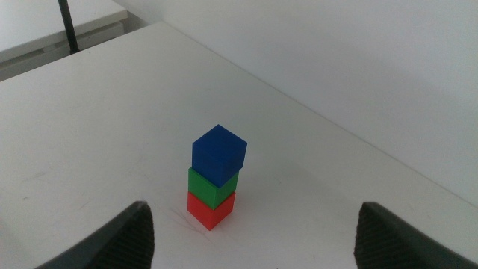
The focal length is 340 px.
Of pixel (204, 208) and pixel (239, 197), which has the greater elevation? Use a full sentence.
Of pixel (204, 208) and pixel (239, 197), pixel (204, 208) is higher.

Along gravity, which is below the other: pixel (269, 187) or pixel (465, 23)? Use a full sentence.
The one that's lower is pixel (269, 187).

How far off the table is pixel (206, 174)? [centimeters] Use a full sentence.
Relative to the table, the height of pixel (206, 174) is 12.3 centimeters.

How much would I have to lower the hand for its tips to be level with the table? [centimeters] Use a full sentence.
To bring its tips level with the table, the hand must descend 37.0 centimeters.

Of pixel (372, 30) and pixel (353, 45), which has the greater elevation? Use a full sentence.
The one that's higher is pixel (372, 30).

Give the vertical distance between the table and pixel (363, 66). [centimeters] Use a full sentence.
Relative to the table, the height of pixel (363, 66) is 14.7 centimeters.

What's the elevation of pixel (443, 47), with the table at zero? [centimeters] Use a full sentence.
Measured up from the table, pixel (443, 47) is at 23.5 centimeters.

